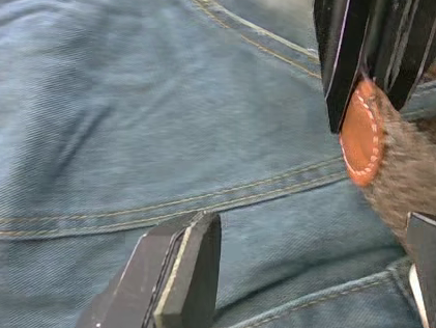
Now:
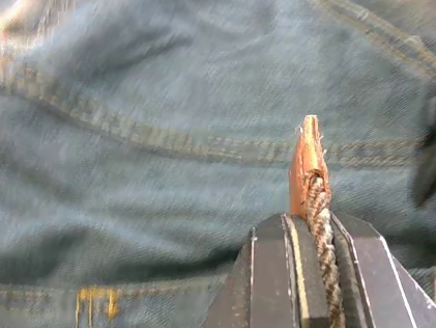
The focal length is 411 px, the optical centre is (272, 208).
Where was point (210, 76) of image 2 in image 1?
[143, 140]
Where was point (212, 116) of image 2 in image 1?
[162, 181]
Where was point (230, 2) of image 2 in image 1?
[129, 52]
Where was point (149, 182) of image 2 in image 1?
hidden
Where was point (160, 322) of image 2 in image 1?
out of view
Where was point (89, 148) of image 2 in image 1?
[71, 256]
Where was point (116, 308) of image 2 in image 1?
out of view
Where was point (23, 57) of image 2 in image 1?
out of view
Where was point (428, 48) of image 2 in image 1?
hidden
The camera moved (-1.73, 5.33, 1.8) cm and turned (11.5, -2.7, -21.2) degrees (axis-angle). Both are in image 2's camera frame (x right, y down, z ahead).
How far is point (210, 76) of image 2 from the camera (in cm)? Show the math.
In image 1: (143, 140)
Lens distortion: small
Corrected for the turn = (143, 140) rotated by (-11.5, 2.7, 21.2) degrees = (183, 185)
Parallax in y = 185 − 76 = 109 px
Pixels from centre = 185 − 208 = -23 px
Depth = (focal length × move down − pixels from centre × move ahead) / parallax = (411 × 5.33 − (-23) × 1.8) / 109 = (2190.63 − (-41.4)) / 109 = 2232.03 / 109 = 20.5 cm
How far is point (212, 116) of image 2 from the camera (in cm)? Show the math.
In image 1: (162, 181)
Lens distortion: small
Corrected for the turn = (162, 181) rotated by (-11.5, 2.7, 21.2) degrees = (184, 228)
Parallax in y = 228 − 116 = 112 px
Pixels from centre = 228 − 208 = 20 px
Depth = (focal length × move down − pixels from centre × move ahead) / parallax = (411 × 5.33 − 20 × 1.8) / 112 = (2190.63 − 36) / 112 = 2154.63 / 112 = 19.2 cm
